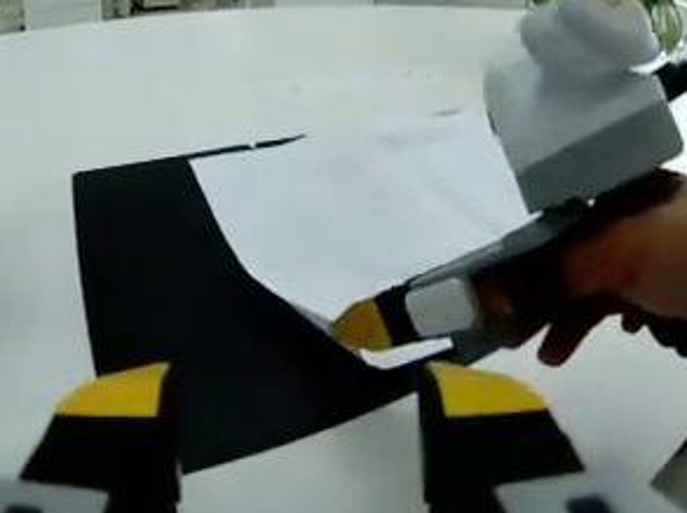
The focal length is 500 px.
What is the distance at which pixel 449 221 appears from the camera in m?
0.400

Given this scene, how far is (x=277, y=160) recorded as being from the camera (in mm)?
465

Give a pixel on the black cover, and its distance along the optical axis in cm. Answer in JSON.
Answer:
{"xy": [177, 286], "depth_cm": 32.3}

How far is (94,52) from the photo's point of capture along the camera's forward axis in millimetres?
729

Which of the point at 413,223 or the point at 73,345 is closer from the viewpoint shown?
the point at 73,345

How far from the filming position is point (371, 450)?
0.245 meters

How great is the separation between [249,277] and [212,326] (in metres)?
0.052

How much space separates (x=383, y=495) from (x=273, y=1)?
2972 mm

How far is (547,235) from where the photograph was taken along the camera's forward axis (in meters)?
0.166

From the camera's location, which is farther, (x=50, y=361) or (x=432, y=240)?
(x=432, y=240)

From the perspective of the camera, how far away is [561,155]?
0.157 m

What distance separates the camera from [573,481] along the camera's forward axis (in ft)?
0.237

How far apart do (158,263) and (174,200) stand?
0.275 feet

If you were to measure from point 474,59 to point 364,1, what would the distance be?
249.3 centimetres

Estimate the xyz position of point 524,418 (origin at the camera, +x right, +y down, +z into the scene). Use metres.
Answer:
(0.038, 0.035, 0.096)

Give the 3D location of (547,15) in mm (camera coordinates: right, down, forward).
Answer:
(77, -83, 153)

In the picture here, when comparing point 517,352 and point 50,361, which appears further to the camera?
point 517,352

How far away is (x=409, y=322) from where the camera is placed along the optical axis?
217mm
